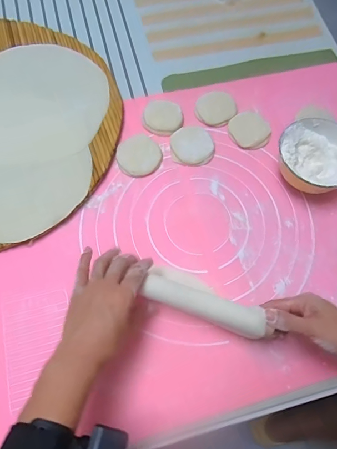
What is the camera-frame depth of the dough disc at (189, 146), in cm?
53.4
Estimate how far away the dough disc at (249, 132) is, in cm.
55.3
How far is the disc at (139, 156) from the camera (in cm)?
53.1
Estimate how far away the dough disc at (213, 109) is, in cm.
57.0
